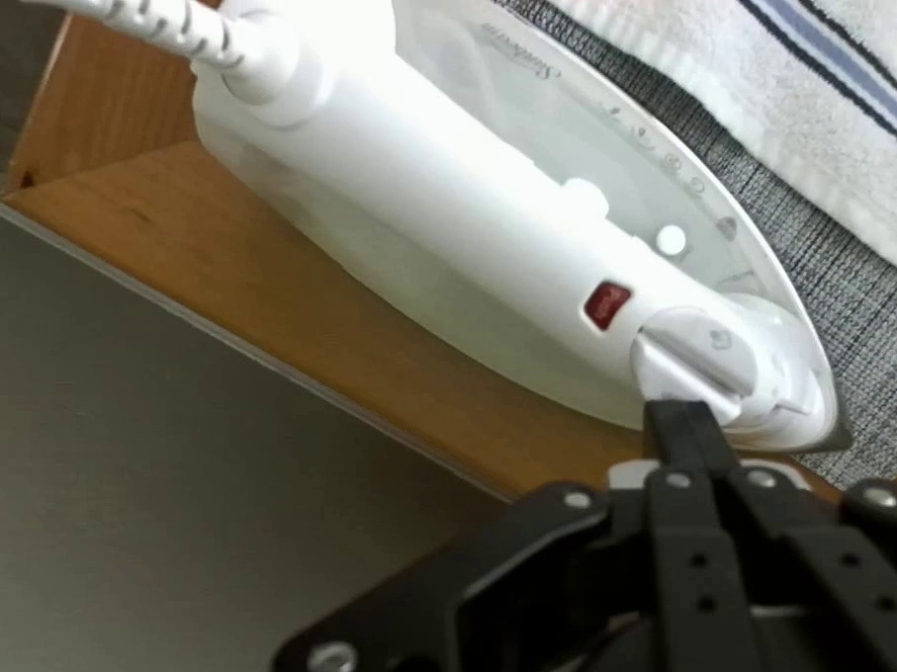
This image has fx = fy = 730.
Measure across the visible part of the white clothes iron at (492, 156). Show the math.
True size ≈ 10.7 cm
Endpoints: (386, 299), (570, 53)
Size in pixels = sqrt((570 - 386)^2 + (299 - 53)^2) = 307 px
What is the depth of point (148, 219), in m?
0.301
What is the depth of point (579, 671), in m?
0.088
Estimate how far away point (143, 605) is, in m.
0.473
